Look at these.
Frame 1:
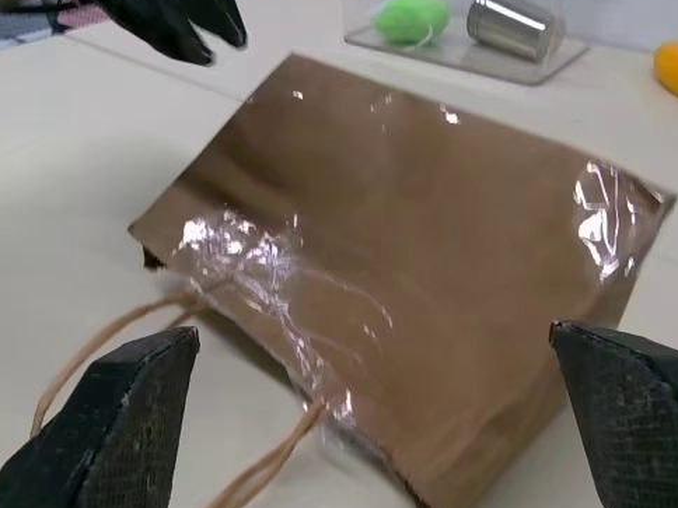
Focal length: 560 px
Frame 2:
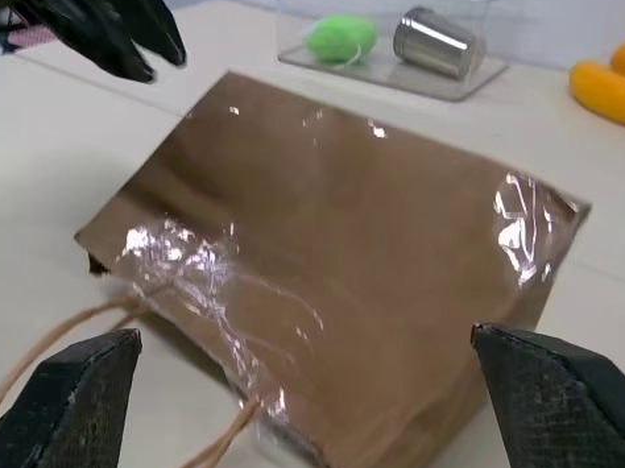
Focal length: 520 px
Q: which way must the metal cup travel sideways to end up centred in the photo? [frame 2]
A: left
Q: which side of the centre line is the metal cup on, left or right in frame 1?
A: right
